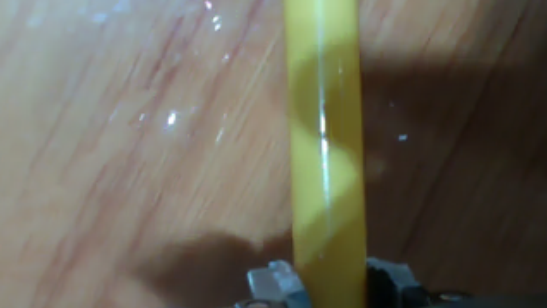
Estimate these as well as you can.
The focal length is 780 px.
Who is nearer to the camera, pixel (x=193, y=69) or pixel (x=338, y=71)?
1) pixel (x=338, y=71)
2) pixel (x=193, y=69)
1
Report the depth value at pixel (x=61, y=28).
1) 9.8 inches
2) 35.8 inches
3) 5.1 inches
4) 18.7 inches
1
Please determine how far apart pixel (x=296, y=35) and pixel (x=95, y=131) are.
1) 3.8 inches
2) 2.5 inches
3) 1.6 inches
1
Depth to pixel (x=475, y=253), please.
1) 6.0 inches
2) 3.3 inches
3) 10.8 inches
3
Pixel (x=193, y=69) is how far from pixel (x=338, y=71)?
1) 7.6 inches
2) 11.8 inches
3) 4.9 inches
4) 3.2 inches
4
Work out how far pixel (x=379, y=255) is from the camera's viewpoint.
1) 21.4 inches
2) 15.1 inches
3) 10.7 inches
3
how far between pixel (x=61, y=28) and pixel (x=475, y=253)
1) 3.1 inches
2) 6.2 inches
2
